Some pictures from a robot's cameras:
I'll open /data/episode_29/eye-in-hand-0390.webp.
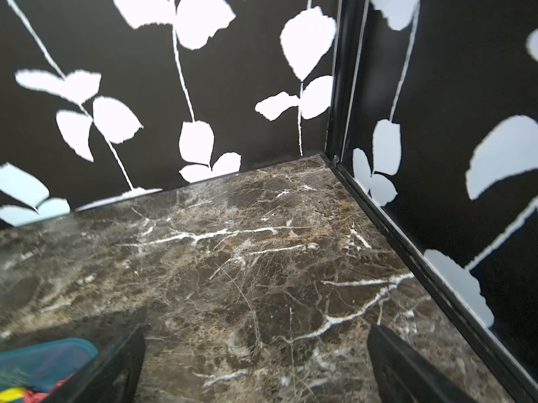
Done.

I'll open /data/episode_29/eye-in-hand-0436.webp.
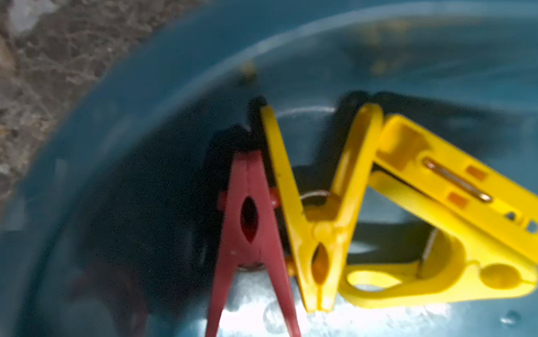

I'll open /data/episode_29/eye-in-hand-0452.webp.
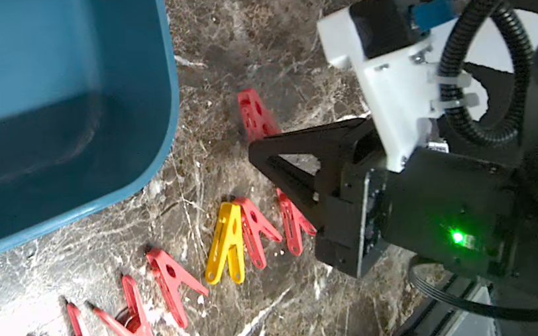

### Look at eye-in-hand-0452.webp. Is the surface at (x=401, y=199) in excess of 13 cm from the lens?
yep

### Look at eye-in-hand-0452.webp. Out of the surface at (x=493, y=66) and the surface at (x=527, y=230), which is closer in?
the surface at (x=527, y=230)

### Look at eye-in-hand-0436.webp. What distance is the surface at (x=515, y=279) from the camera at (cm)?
~9.6 cm

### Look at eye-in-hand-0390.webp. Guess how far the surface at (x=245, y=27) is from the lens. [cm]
~38.2 cm

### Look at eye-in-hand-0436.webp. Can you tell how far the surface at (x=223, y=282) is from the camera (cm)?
~9.4 cm

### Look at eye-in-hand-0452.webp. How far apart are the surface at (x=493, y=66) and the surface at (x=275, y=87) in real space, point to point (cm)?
~35.8 cm

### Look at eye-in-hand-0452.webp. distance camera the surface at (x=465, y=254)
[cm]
~28.0 cm

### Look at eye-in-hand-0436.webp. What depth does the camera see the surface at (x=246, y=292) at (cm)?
~10.8 cm

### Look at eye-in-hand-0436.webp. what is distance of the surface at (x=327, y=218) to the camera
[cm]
~9.2 cm

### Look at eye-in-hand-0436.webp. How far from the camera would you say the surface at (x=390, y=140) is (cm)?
~9.0 cm

